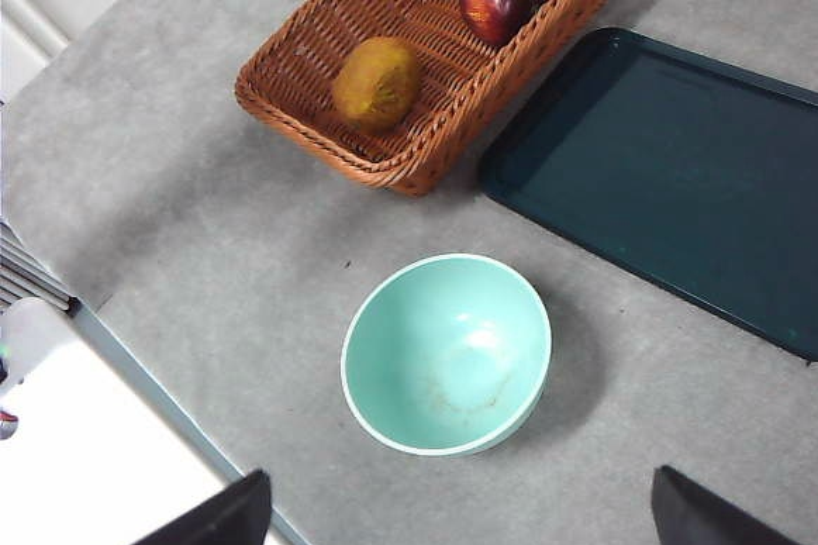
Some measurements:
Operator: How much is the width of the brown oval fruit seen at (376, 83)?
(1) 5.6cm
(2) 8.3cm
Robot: 1
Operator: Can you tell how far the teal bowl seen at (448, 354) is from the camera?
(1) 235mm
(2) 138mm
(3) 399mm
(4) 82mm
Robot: 3
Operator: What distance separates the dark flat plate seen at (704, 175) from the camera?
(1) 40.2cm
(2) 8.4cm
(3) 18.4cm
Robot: 1
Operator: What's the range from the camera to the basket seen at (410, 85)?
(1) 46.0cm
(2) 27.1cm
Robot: 1
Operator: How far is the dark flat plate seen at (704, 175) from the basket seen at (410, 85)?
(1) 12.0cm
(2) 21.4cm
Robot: 2
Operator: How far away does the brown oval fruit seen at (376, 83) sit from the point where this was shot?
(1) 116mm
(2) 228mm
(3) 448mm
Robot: 3
